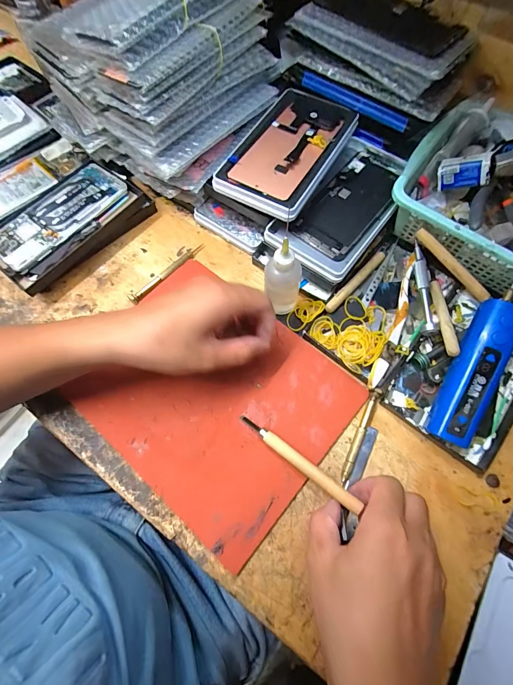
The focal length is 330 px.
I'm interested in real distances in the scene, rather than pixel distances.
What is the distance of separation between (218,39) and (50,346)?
1.085ft

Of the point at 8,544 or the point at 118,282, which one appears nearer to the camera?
the point at 8,544

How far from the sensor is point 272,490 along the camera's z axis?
29.1 centimetres

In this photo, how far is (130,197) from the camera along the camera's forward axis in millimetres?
402

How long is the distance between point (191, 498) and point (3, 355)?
19.6 centimetres

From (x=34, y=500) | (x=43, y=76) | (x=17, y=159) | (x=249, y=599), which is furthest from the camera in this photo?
(x=43, y=76)

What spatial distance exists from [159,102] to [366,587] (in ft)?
1.433

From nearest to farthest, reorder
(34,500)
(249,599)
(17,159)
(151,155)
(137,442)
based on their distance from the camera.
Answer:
(249,599) → (137,442) → (151,155) → (34,500) → (17,159)

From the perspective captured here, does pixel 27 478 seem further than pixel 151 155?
Yes

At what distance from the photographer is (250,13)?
329 millimetres

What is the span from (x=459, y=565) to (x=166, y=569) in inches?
12.20

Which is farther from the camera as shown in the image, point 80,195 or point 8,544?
point 80,195

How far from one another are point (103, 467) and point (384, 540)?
24.6 centimetres

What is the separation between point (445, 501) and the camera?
0.288 metres

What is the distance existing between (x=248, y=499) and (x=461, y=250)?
32.7 cm

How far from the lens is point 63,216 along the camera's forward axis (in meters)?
0.377

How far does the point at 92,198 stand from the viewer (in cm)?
38.7

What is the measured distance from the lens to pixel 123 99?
320 mm

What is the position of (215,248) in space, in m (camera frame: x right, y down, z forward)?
(-0.050, -0.116, 0.402)

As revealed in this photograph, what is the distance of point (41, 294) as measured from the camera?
14.71 inches

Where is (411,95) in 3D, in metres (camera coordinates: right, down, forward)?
(0.149, -0.237, 0.312)

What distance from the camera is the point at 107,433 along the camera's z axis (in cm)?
31.2

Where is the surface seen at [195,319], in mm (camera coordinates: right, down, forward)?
(-47, -18, 251)
